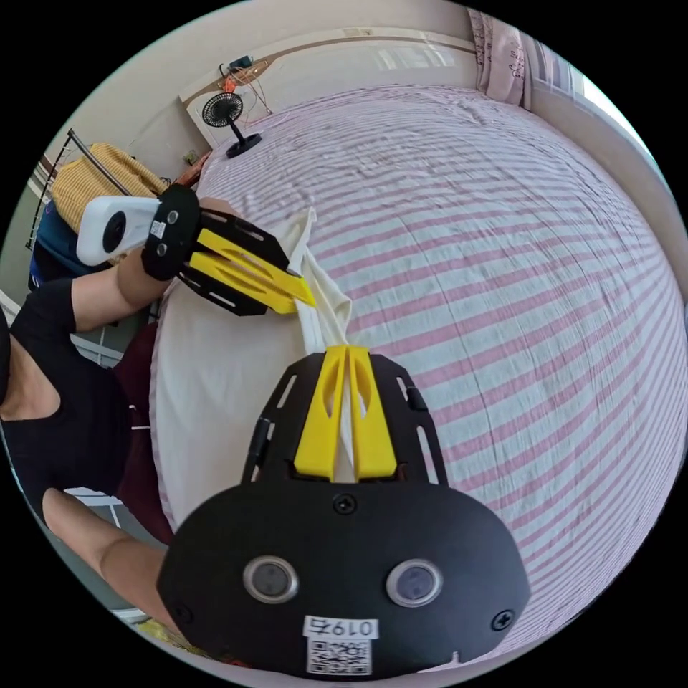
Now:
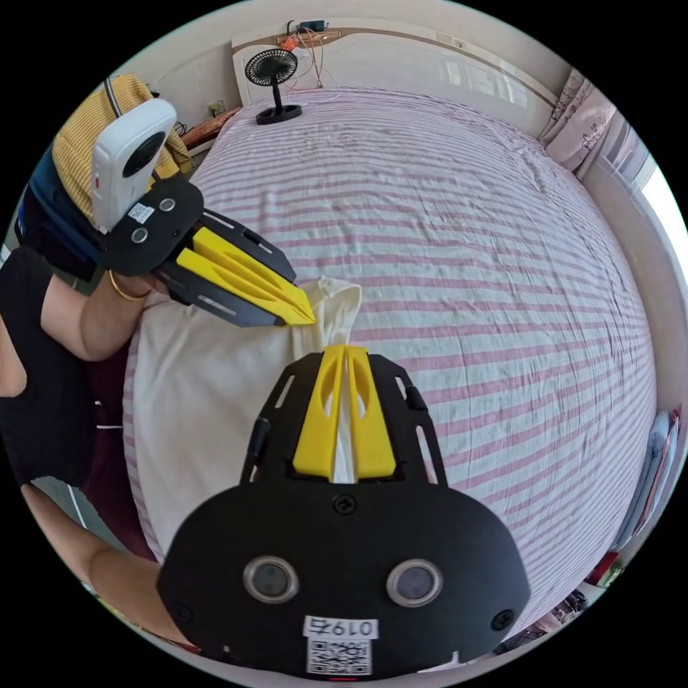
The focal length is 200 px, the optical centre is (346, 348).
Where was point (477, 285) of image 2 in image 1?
[413, 188]
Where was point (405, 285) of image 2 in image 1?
[350, 204]
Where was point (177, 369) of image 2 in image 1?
[192, 313]
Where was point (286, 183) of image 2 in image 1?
[258, 185]
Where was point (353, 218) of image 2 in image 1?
[307, 185]
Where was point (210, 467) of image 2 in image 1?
[212, 375]
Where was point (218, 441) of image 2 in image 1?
[219, 348]
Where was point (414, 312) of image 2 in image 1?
[359, 215]
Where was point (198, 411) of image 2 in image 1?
[206, 333]
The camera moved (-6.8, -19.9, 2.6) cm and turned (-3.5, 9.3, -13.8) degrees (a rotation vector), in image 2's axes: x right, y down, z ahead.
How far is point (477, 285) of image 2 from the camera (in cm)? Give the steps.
In image 1: (413, 188)
Lens distortion: too large to triangulate
Depth ≈ 29.7 cm
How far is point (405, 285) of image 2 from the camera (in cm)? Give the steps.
In image 1: (350, 204)
Lens distortion: too large to triangulate
Depth ≈ 29.3 cm
